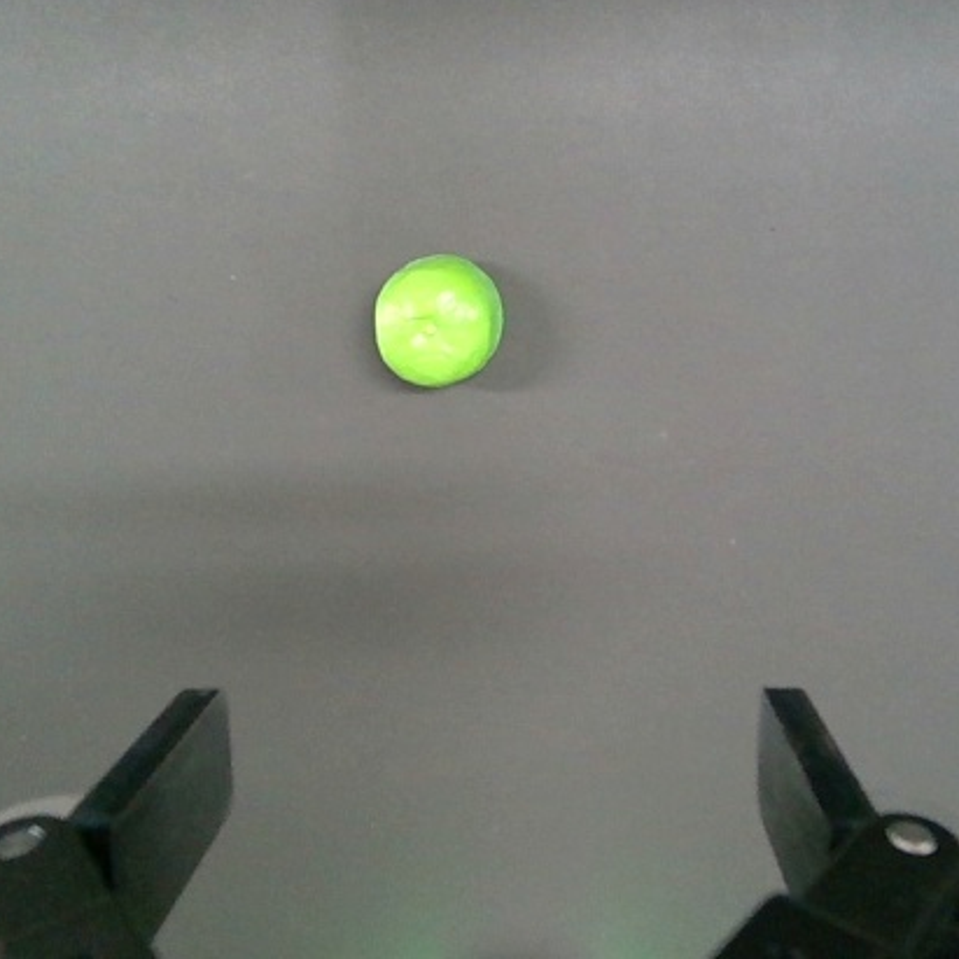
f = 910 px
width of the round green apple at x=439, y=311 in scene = 7.2 cm
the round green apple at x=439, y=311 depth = 50.5 cm
